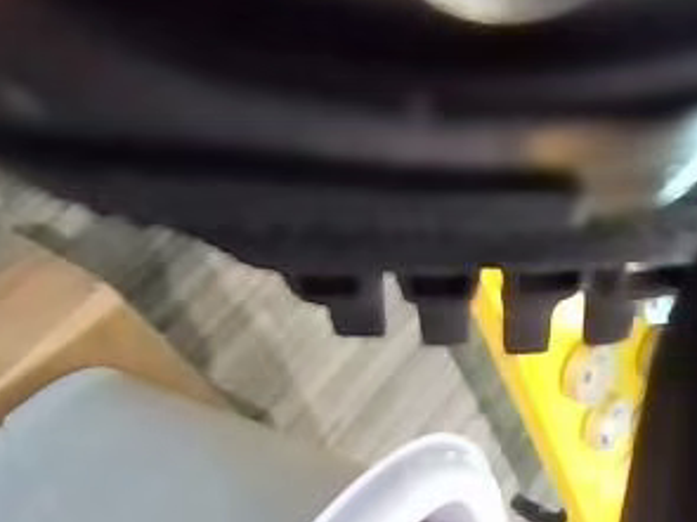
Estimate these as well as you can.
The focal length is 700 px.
How far would I have to move to get from the spot at column 594, row 244 to the spot at column 88, row 343 in a straight line? (in cm) Leave out the unit. 51.7
Which is closer to where the photo was taken from, the spot at column 98, row 336 or the spot at column 594, row 244? spot at column 594, row 244
How far away does the spot at column 629, row 194 sit from the point where this was shot? (in cm) Leave out the unit. 5.4
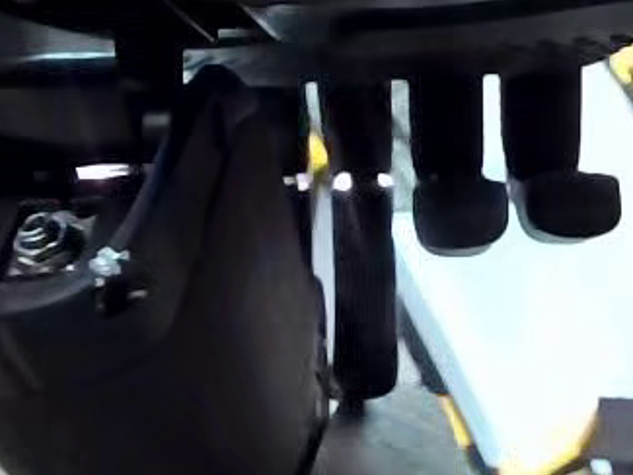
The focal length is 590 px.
How far would I have to move to get from the spot at column 406, row 456 to the spot at column 413, row 392 in a straight line? (in cm) Leave out the unit. 2.4
Which is closer to where the photo was taken from, the spot at column 406, row 456 or the spot at column 526, row 18? spot at column 526, row 18
How far away does the spot at column 293, row 65 sit from the point where this was shot? (in cm) Leave out the unit. 8.1
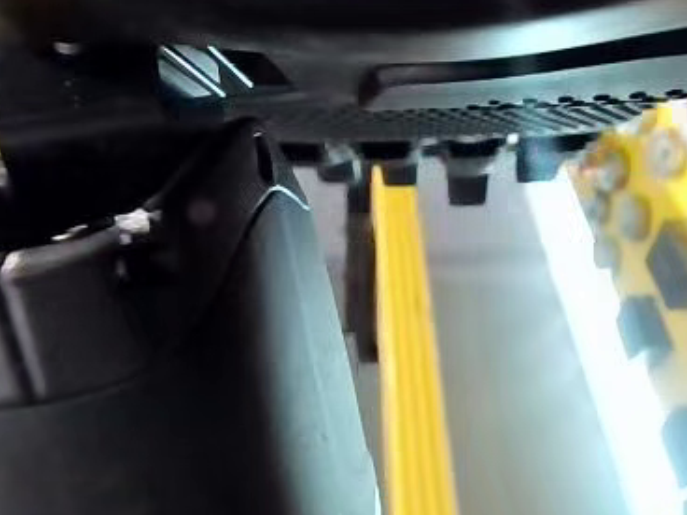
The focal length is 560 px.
How far would I have to move to get from the spot at column 77, row 120 to the spot at column 23, row 77 in a straight line? (in cm) Leave out the unit. 0.9
Which is closer to where the photo was taken from, the spot at column 30, row 129 or the spot at column 340, row 161? spot at column 30, row 129
How far away does the spot at column 504, row 90 sit from the point where this was shot? (in cm) Leave out the unit. 7.2
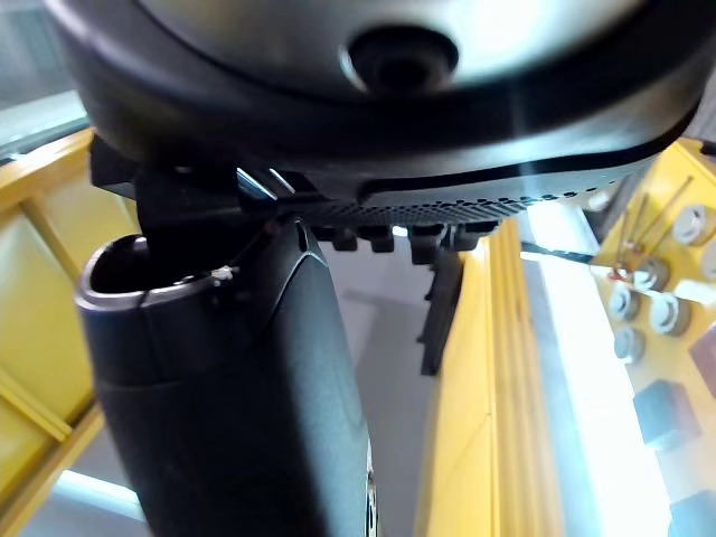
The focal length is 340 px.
How far would I have to move to get from the spot at column 454, row 186 to the spot at column 261, row 465 in a straight line? (in cm) Leave out the unit. 6.2
How far away does the spot at column 210, row 389 sit from the point where this was shot? (in cm) Leave out the unit. 5.4
